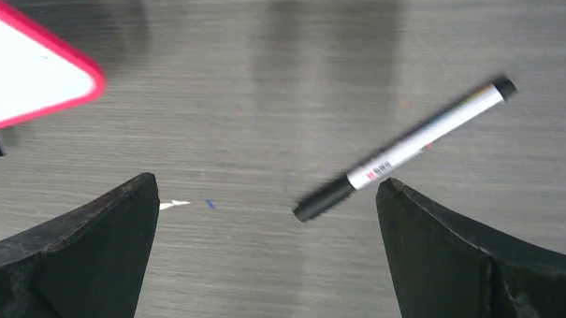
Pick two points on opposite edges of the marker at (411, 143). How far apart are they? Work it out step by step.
Physical span ≈ 14.4 cm
Opposite edges: (295, 216), (510, 81)
Span in pixels = sqrt((510 - 295)^2 + (216 - 81)^2) = 254 px
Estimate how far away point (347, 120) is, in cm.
23.3
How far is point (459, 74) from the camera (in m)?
0.21
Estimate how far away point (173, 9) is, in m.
0.22
